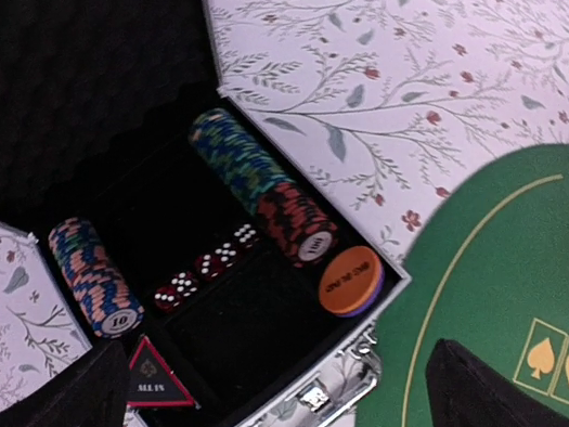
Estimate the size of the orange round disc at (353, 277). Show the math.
Actual size ≈ 4.8 cm
Edge pixels: (324, 307), (376, 255)
Apparent size = √((376 - 324)² + (307 - 255)²) = 74 px
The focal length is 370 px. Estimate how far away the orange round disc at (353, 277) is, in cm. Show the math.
Distance = focal length · actual size / apparent size = 370 · 4.8 / 74 = 24.0 cm
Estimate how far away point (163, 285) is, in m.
0.250
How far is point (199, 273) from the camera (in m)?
0.252
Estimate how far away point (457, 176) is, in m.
0.295
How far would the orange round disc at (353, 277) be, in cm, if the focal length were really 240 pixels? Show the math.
Distance = focal length · actual size / apparent size = 240 · 4.8 / 74 = 15.6 cm
